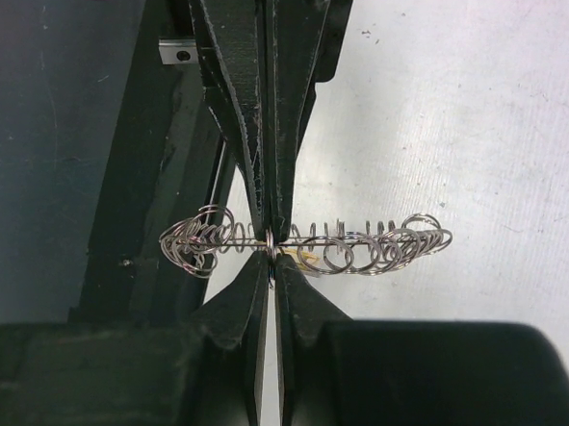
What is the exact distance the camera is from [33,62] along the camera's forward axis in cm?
48.0

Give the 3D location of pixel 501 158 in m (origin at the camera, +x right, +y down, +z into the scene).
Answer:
(0.214, -0.054, 0.375)

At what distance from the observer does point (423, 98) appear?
1.286 ft

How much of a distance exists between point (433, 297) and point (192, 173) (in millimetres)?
290

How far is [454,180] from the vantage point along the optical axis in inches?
15.02

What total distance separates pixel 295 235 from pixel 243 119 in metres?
0.284

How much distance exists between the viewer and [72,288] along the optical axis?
448mm

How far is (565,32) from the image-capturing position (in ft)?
1.223

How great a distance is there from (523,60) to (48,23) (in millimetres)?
559

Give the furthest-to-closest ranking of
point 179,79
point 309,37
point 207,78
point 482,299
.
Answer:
point 179,79 → point 482,299 → point 207,78 → point 309,37

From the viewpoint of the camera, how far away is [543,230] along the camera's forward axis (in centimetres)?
36.4

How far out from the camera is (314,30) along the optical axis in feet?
0.381

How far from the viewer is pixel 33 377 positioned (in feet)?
0.098

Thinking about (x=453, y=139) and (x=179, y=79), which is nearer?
(x=453, y=139)

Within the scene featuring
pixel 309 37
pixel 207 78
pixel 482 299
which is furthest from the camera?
pixel 482 299

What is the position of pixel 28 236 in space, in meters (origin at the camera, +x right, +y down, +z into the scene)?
(-0.320, 0.029, 0.464)

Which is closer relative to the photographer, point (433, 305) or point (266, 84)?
point (266, 84)

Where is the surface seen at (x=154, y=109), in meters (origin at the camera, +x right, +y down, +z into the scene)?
(-0.153, -0.122, 0.443)

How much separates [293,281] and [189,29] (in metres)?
0.123

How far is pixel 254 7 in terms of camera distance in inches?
4.46

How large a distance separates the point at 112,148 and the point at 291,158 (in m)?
0.389

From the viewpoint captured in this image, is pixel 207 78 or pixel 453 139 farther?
pixel 453 139

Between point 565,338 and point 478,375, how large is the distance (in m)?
0.421
